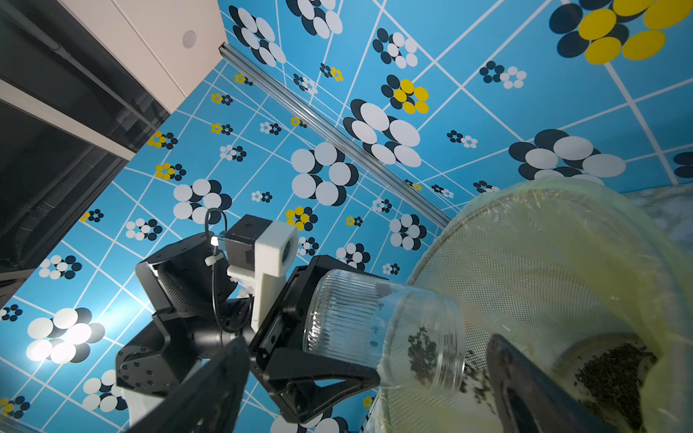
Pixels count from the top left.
In the wrist camera view, aligning the jaws with the dark crumb near <607, 375> takes a move of 0.33 m right and 0.24 m down.
